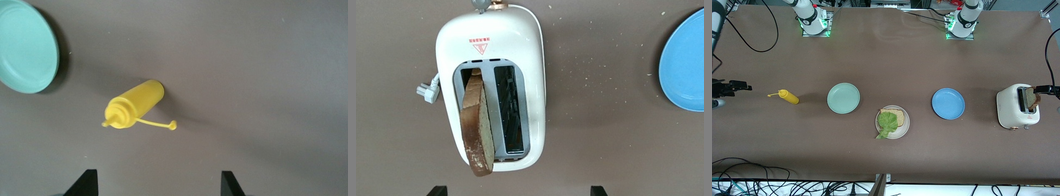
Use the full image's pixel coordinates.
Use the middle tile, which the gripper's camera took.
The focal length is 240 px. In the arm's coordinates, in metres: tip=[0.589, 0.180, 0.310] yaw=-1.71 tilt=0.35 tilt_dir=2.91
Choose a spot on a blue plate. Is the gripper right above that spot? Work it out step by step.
Blue plate: at (701, 59)
Spot straight below the gripper: (530, 96)
Gap right in the image ≈ 0.309 m
Gap up in the image ≈ 0.000 m
Image right, in the arm's axes = (cos(yaw), sin(yaw)) = (cos(-1.71), sin(-1.71)) = (-0.139, -0.990)
Image up, in the arm's axes = (-sin(yaw), cos(yaw)) = (0.990, -0.139)
Move = gap right · image right + gap up · image up = 0.309 · (-0.139, -0.990) + 0.000 · (0.990, -0.139) = (-0.043, -0.306) m
Goal = tip + move = (0.589, 0.180) + (-0.043, -0.306) = (0.546, -0.126) m
Length of the move = √((-0.043)² + (-0.306)²) = 0.309 m
Lined up (within 0.02 m)? 0.309 ≥ 0.02, so no
